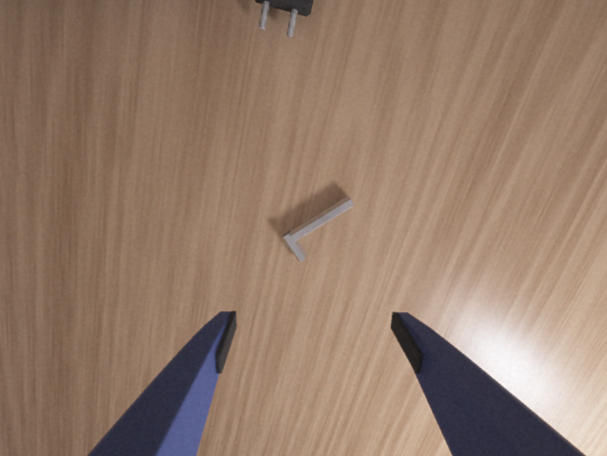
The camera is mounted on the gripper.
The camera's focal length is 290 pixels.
What is the distance between the point at x=73, y=355 and the hex key at x=314, y=225, measured point to point? Reply in plain English. Answer: Around 26.6 cm.
Looking at this photo, what's the depth of the point at x=394, y=438? Reply in plain English. Answer: About 30.3 cm from the camera.
What depth would a depth sensor at the camera report for the point at x=408, y=72? Reply in plain English. Answer: Roughly 20.7 cm from the viewpoint.
Not the pixel distance, the real one: how far is the point at x=394, y=438 from the point at x=279, y=160? Reply in plain English. Answer: Approximately 31.0 cm.
The point at x=375, y=245 to the point at x=104, y=425, how far? Reply in plain English. Answer: About 33.6 cm.
Tell me the distance from the viewpoint to the hex key at x=314, y=225. Reply in plain English. Answer: Roughly 22.9 cm.
